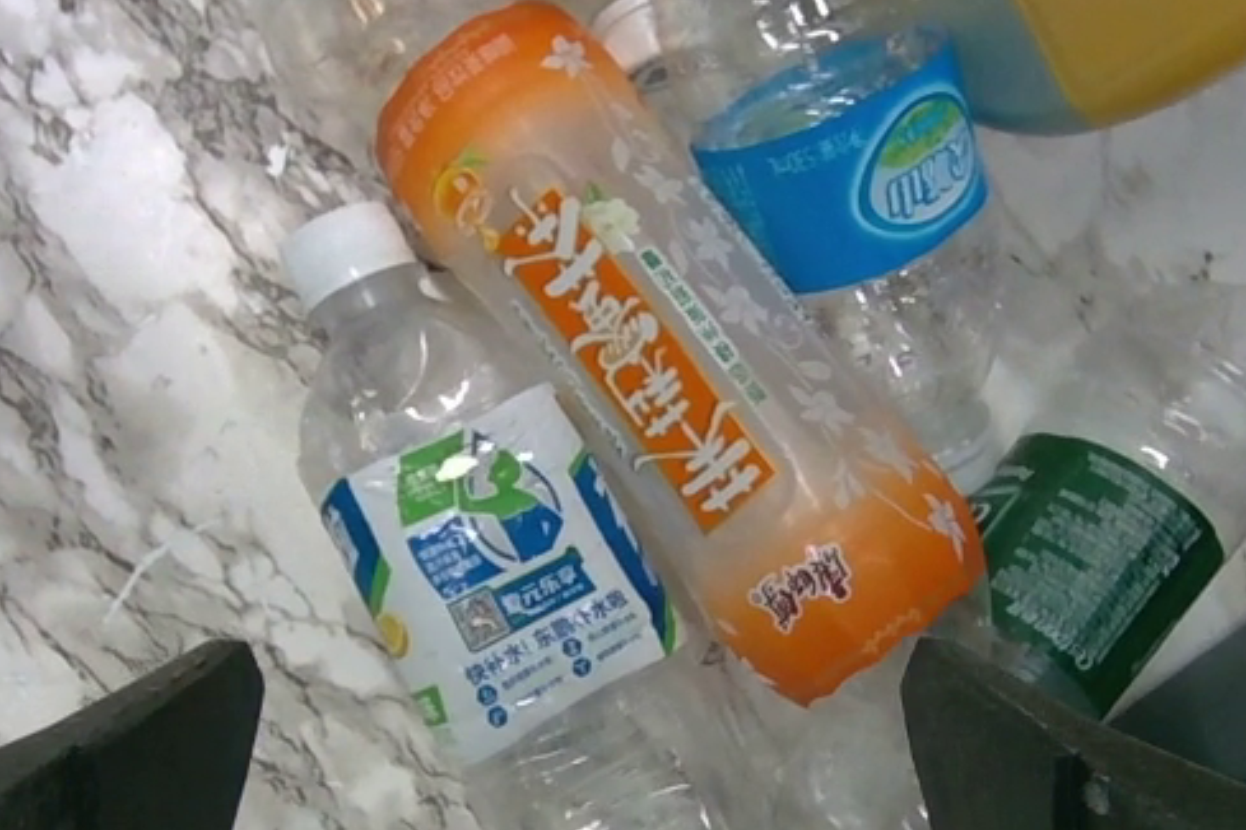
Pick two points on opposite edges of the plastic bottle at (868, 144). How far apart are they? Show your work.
Actual span ≈ 5.8 cm
Endpoints: (747, 232), (960, 79)
Span in pixels = √((960 - 747)² + (232 - 79)²) = 262 px
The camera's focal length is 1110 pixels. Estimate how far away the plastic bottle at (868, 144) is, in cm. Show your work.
Depth = focal length · actual span / span in pixels = 1110 · 5.8 / 262 = 24.6 cm
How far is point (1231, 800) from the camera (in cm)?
8.9
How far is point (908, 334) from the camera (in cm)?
26.5
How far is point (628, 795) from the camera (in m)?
0.25
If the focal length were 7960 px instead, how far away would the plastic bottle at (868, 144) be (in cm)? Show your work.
Depth = focal length · actual span / span in pixels = 7960 · 5.8 / 262 = 176.2 cm
